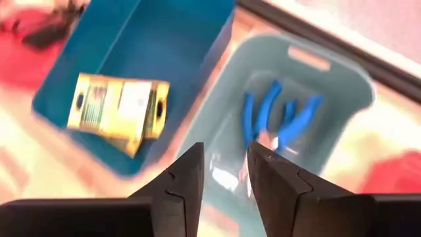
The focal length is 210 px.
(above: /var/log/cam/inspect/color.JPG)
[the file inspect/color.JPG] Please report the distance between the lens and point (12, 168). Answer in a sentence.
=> The distance between the camera and point (12, 168) comes out to 36.0 cm.
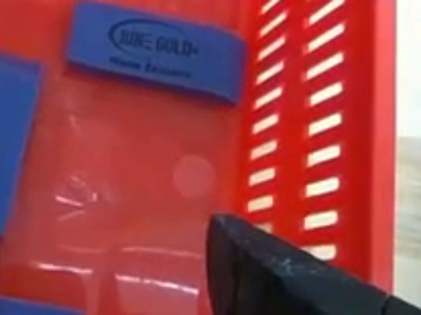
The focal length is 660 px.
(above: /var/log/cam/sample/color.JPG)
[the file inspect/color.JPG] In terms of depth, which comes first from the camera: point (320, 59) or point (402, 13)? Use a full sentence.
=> When point (320, 59) and point (402, 13) are compared by distance to the camera, the closer is point (320, 59).
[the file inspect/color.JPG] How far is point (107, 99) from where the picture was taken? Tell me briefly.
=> Point (107, 99) lies at roughly 30.0 cm from the camera.
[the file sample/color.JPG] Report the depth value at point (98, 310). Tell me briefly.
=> Point (98, 310) is at a depth of 17.1 cm.
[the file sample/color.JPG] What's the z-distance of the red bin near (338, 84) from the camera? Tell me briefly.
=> The red bin near (338, 84) sits 15.8 cm from the camera.
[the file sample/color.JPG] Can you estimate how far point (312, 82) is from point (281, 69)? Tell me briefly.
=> The distance separating point (281, 69) and point (312, 82) is roughly 1.6 cm.
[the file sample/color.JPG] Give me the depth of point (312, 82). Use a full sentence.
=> From where the picture was taken, point (312, 82) is about 16.7 cm away.
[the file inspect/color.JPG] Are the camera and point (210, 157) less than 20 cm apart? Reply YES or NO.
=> NO
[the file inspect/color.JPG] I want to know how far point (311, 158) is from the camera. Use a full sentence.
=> Seen from the camera, point (311, 158) lies at a depth of 26.5 cm.
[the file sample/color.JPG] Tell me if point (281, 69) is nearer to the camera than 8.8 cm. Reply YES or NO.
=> NO
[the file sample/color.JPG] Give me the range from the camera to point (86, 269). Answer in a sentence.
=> The distance between the camera and point (86, 269) comes out to 17.2 cm.
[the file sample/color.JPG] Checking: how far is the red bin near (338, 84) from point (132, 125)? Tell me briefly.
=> Straight-line distance, the red bin near (338, 84) to point (132, 125): 5.6 cm.
